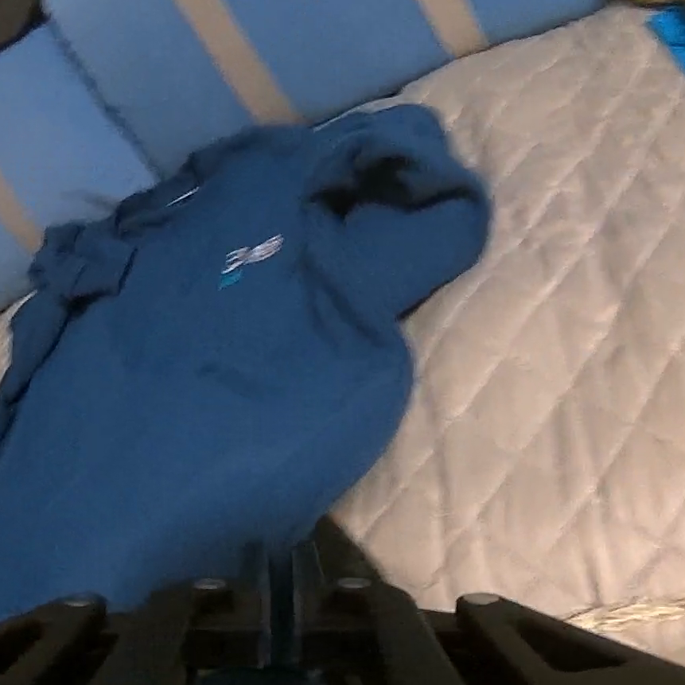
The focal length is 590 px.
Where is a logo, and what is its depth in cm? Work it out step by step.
Location: (247, 255)
Edges: (221, 276), (278, 234)
Apparent span = sqrt((278 - 221)**2 + (276 - 234)**2) = 71 px
Real span ~ 6.6 cm
Distance = focal length * real span / apparent span = 590 * 6.6 / 71 = 54.8 cm
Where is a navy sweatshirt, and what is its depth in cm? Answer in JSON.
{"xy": [212, 370], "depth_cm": 46.5}
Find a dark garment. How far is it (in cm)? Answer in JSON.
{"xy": [5, 11], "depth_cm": 58.8}
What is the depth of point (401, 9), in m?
0.471
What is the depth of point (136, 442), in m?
0.473
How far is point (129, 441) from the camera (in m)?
0.479
